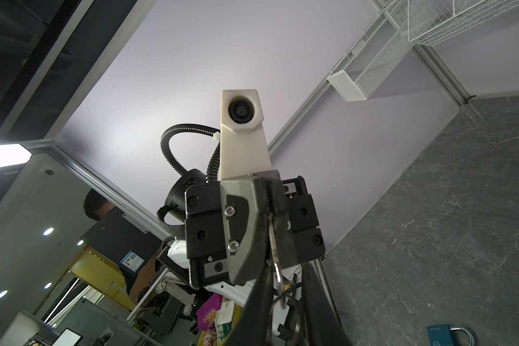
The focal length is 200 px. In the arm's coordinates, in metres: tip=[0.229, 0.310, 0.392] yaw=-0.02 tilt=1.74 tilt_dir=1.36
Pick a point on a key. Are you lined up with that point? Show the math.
Key: pixel (272, 235)
Spot straight below the gripper: (284, 274)
Offset right in the picture ≈ 0.009 m, ignoring height (the point only appears left of the landing spot because of the viewpoint)
Offset up in the picture ≈ 0.002 m
Picture right, in the arm's axes = (cos(yaw), sin(yaw)) = (cos(-0.02), sin(-0.02)) = (1.000, -0.020)
Picture up, in the arm's axes = (-sin(yaw), cos(yaw)) = (0.020, 1.000)
Move = offset right × picture right + offset up × picture up = 0.009 × (1.000, -0.020) + 0.002 × (0.020, 1.000) = (0.009, 0.002) m
Target = tip + move = (0.229, 0.310) + (0.009, 0.002) = (0.238, 0.312) m
Length of the move = √(0.009² + 0.002²) = 0.009 m
Lined up (within 0.02 m)? 0.009 < 0.02, so yes
